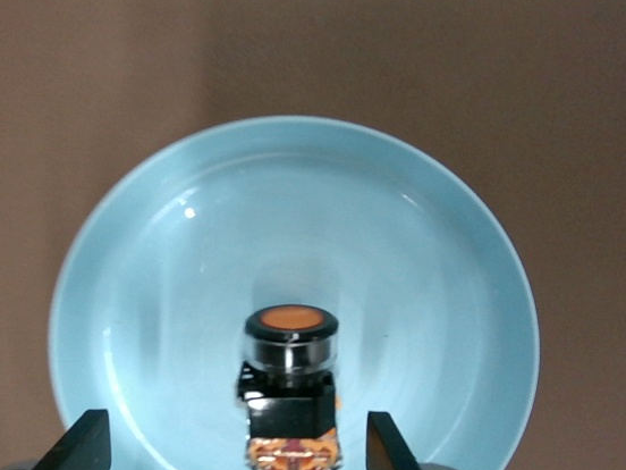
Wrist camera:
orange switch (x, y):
x=290, y=389
